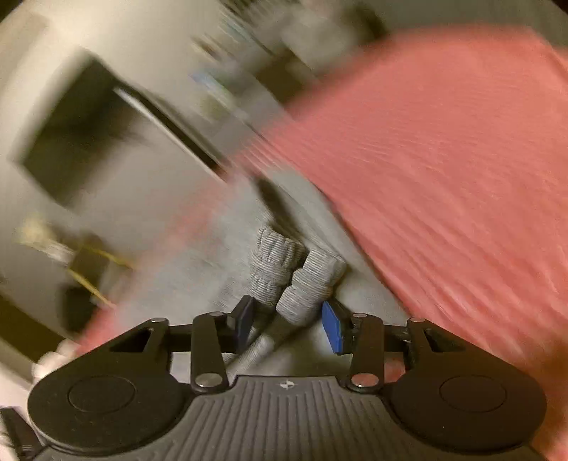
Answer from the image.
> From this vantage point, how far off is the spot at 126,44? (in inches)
The spot at 126,44 has a depth from the camera of 41.9 inches.
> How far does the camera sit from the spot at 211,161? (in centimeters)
Along the camera's viewing axis, the spot at 211,161 is 148.3 centimeters out.
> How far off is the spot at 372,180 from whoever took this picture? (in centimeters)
From the viewpoint of this photo, the spot at 372,180 is 25.0 centimeters away.
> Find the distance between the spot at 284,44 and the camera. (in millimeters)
Relative to the camera, the spot at 284,44 sits at a depth of 1096 millimeters.
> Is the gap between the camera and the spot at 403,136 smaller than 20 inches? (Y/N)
Y
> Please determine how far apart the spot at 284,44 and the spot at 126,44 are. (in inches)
The spot at 284,44 and the spot at 126,44 are 39.5 inches apart.
